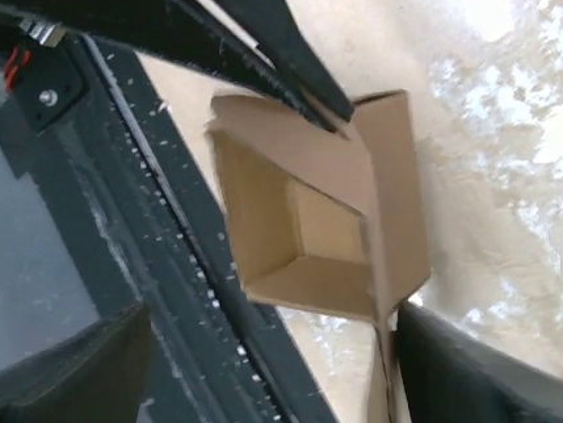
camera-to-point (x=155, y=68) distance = 415 mm
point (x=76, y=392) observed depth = 93 mm
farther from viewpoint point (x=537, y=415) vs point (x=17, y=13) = Point (x=17, y=13)
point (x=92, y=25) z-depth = 108 mm
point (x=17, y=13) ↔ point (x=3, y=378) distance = 65 mm
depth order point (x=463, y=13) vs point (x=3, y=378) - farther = Point (x=463, y=13)
